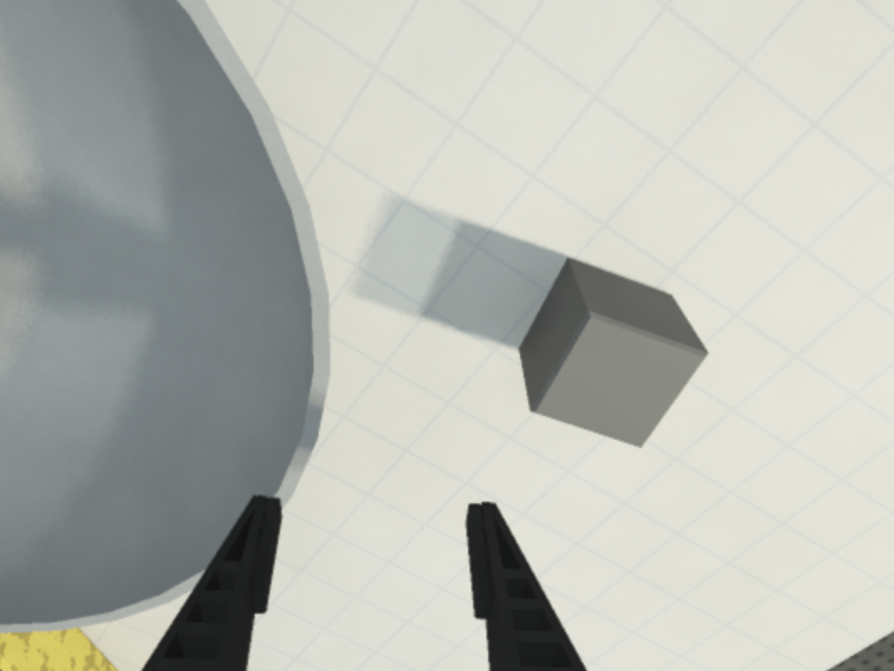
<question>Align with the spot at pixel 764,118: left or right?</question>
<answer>right</answer>
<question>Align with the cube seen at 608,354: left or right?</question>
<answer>right</answer>
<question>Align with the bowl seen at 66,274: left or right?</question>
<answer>left</answer>
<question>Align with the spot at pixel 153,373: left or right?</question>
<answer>left</answer>
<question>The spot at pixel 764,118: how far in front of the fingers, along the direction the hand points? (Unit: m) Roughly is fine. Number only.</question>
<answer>0.06</answer>
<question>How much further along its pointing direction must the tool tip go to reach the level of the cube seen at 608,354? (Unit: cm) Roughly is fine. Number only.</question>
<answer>3</answer>
